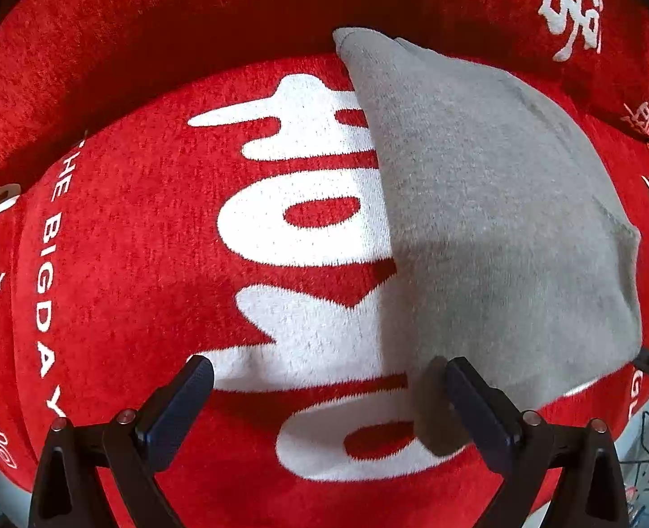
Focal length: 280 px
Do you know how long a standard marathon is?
A standard marathon is about 42.2 kilometres long.
How far into the scene is pixel [329, 337], counting from the camera (centimeters)? Answer in JSON.
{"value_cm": 14.7}
Need the farther of the red cushion at [145, 241] and the small grey knit garment at [496, 223] from the camera. Answer in JSON.
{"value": "red cushion"}
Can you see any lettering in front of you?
Yes, there is white lettering.
Which is closest to the camera between pixel [211, 270] and pixel [353, 135]? Answer in JSON.
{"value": "pixel [211, 270]"}
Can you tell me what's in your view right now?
A folded grey piece of fabric lies on a plush red surface printed with white letters, with two dark gripper fingers at the bottom of the view.
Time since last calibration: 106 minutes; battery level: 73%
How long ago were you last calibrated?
I was last calibrated 106 minutes ago.
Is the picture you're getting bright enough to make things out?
Yes, the scene is well lit, with some soft shadows.
